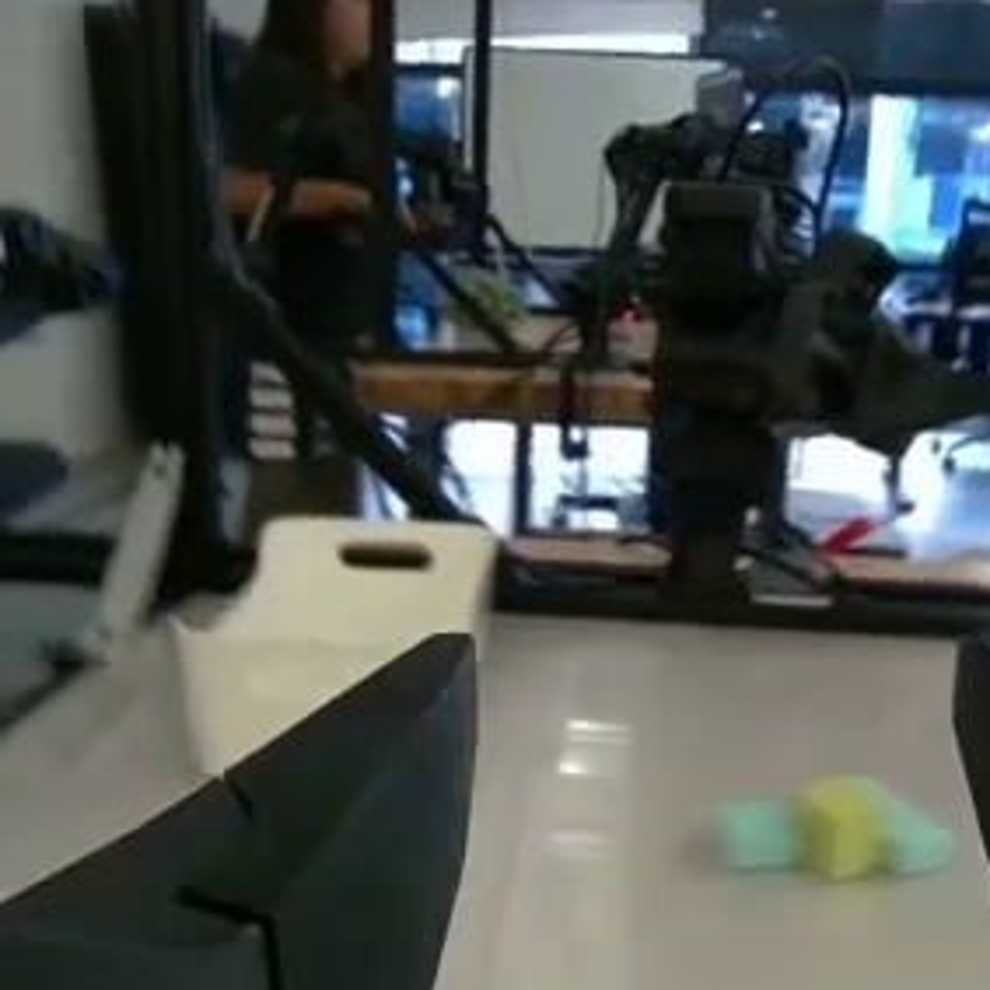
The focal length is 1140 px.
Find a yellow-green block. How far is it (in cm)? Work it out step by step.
Pixel: (841, 802)
Edge pixels: (841, 778), (841, 876)
Size in the image = 876 - 778 = 98 px
Physical size: about 4.2 cm
Depth = focal length * physical size / size in the image = 1140 * 4.2 / 98 = 48.9 cm
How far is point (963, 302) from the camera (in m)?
3.987
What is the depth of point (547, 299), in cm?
216.9
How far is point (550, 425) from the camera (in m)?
1.780
